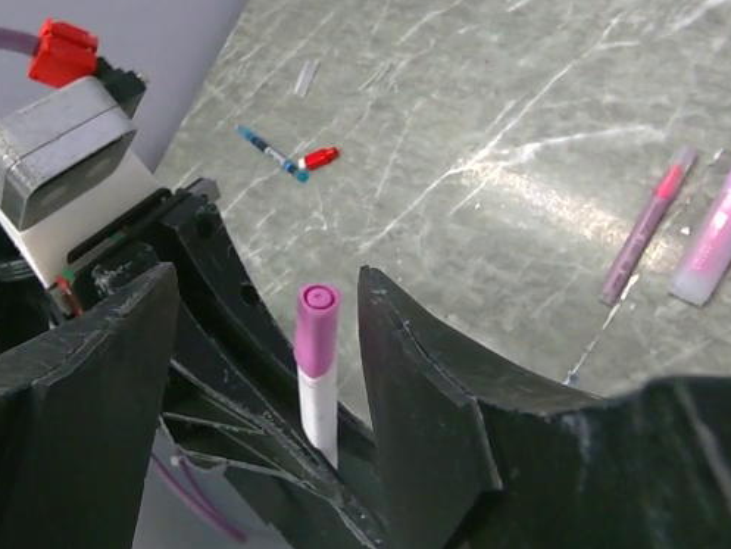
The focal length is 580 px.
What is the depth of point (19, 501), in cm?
6.4
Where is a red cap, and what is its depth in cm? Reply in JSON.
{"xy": [318, 158], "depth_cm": 56.6}
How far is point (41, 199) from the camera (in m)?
0.178
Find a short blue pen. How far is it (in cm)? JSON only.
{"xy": [271, 150], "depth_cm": 61.1}
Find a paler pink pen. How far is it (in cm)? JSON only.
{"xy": [718, 225], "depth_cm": 36.3}
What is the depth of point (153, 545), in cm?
58.2
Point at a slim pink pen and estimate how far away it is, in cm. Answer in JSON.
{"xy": [642, 228], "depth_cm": 39.2}
